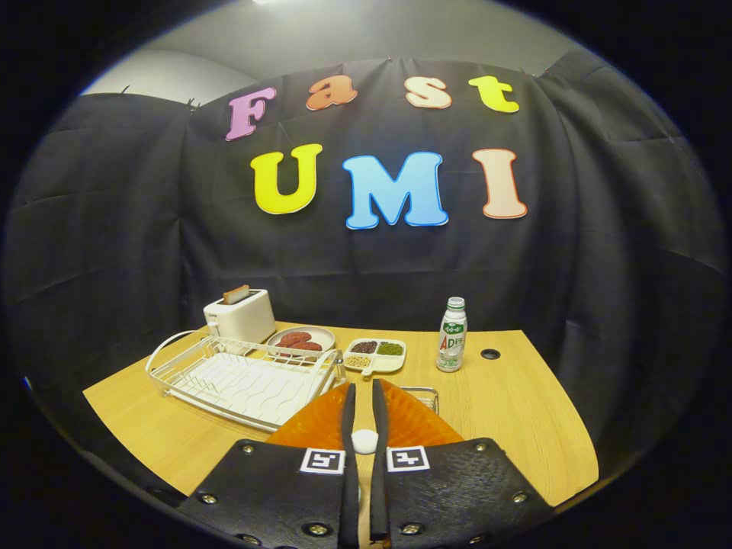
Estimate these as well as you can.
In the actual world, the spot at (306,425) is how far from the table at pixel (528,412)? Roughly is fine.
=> ~46cm
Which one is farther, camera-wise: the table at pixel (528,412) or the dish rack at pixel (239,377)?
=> the dish rack
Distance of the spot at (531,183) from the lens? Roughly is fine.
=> ~68cm
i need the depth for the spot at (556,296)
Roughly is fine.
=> ~70cm
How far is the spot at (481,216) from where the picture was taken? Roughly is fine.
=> ~75cm
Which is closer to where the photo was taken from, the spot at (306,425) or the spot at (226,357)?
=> the spot at (306,425)
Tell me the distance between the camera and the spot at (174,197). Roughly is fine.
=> ~83cm
